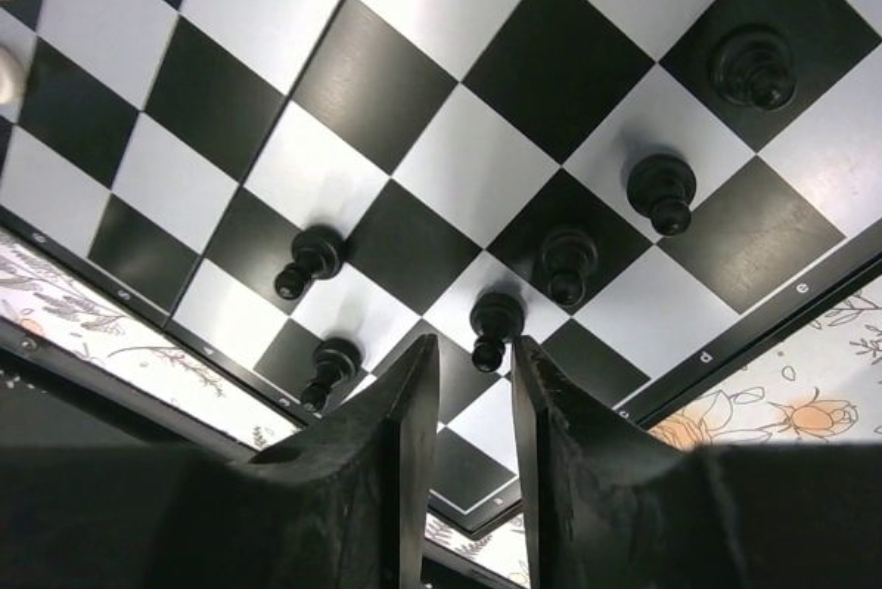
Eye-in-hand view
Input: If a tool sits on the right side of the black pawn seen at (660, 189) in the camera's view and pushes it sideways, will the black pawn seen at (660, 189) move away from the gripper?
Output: no
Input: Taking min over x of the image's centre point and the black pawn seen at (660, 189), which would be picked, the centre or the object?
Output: the centre
